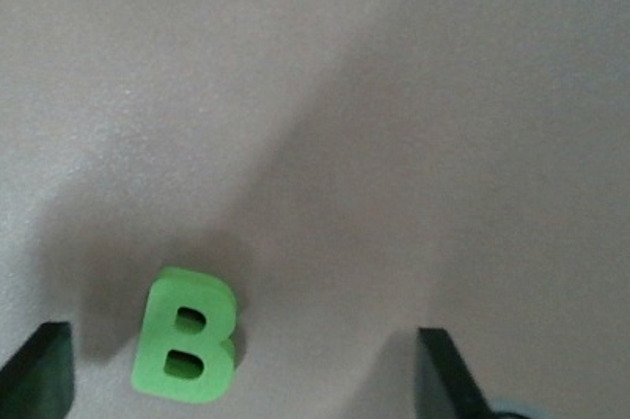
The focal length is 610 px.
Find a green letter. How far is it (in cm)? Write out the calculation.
Position in the image: (186, 361)
Edge pixels: (177, 400), (202, 273)
Size in the image = √((202 - 177)² + (400 - 273)²) = 129 px
Real size ≈ 3.2 cm
Distance from the camera = focal length × real size / size in the image = 610 × 3.2 / 129 = 15.1 cm
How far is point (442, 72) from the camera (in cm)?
15.0
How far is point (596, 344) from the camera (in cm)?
15.9
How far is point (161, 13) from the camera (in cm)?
14.7
